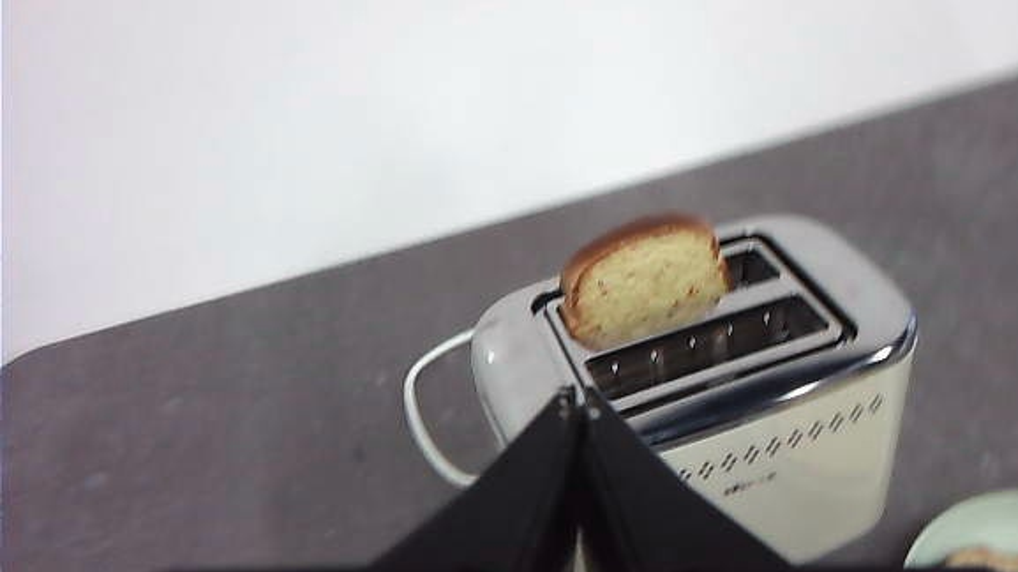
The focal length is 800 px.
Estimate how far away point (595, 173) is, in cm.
94.6
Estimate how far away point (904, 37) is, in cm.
99.6
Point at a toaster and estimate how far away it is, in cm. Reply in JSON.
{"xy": [770, 401], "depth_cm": 42.2}
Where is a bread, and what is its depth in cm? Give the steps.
Pixel: (653, 276)
Edges: (562, 305), (719, 253)
Apparent span = √((719 - 562)² + (305 - 253)²) = 165 px
Real span ≈ 10.2 cm
Distance from the camera = focal length · real span / apparent span = 800 · 10.2 / 165 = 49.5 cm
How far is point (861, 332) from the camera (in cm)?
45.6
